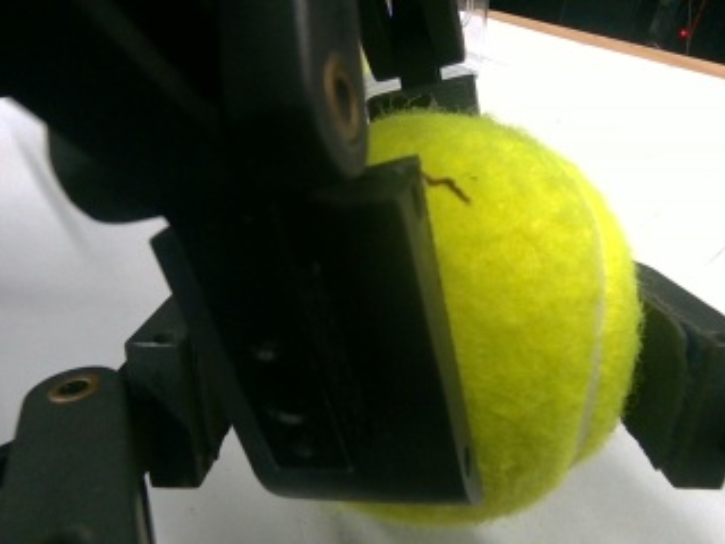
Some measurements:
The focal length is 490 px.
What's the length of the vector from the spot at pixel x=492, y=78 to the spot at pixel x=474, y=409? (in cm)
~34.8 cm

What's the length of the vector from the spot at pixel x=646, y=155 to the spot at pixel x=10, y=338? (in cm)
~30.4 cm

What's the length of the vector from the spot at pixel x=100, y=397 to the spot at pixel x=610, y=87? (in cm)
~37.2 cm

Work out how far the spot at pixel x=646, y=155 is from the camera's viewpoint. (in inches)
~10.3 in

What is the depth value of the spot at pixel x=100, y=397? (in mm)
~63 mm

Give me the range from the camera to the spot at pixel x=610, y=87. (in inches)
~13.2 in

